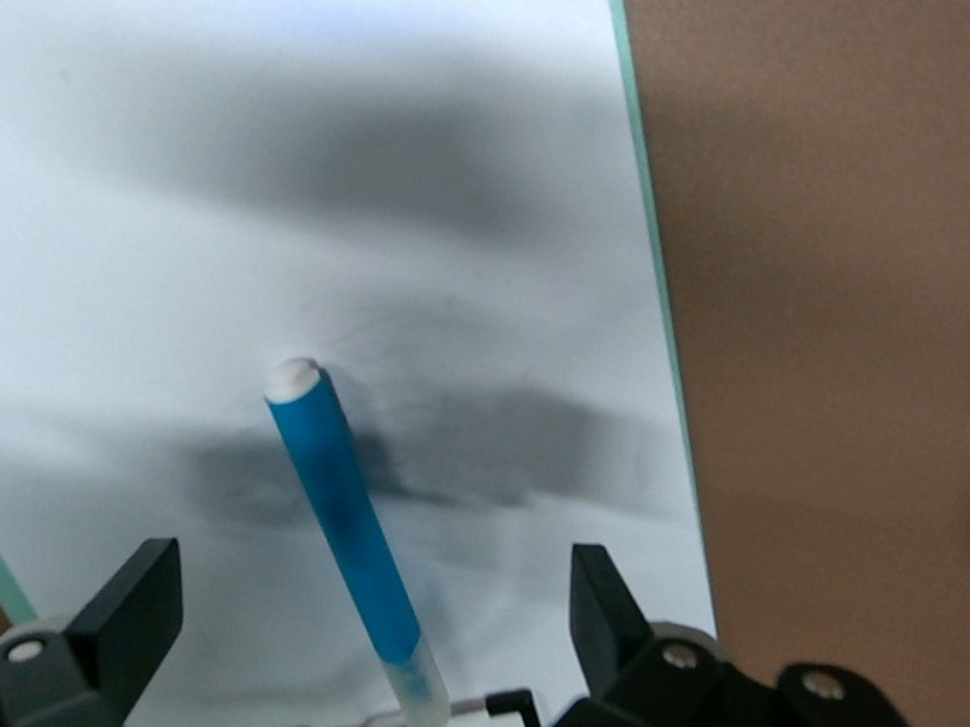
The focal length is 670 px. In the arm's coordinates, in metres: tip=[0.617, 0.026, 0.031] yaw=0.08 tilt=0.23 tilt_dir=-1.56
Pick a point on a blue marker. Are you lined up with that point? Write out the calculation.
Blue marker: at (347, 530)
Going straight down, the gripper lands at: (389, 487)
Gap right in the image ≈ -0.012 m
Gap up in the image ≈ -0.007 m
Image right, in the arm's axes = (cos(yaw), sin(yaw)) = (cos(0.08), sin(0.08)) = (0.997, 0.080)
Image up, in the arm's axes = (-sin(yaw), cos(yaw)) = (-0.080, 0.997)
Move = gap right × image right + gap up × image up = -0.012 × (0.997, 0.080) + (-0.007) × (-0.080, 0.997) = (-0.011, -0.008) m
New position = tip + move = (0.617, 0.026) + (-0.011, -0.008) = (0.606, 0.018) m
Distance to move = √((-0.011)² + (-0.008)²) = 0.014 m
Lined up (within 0.02 m)? 0.014 < 0.02, so yes
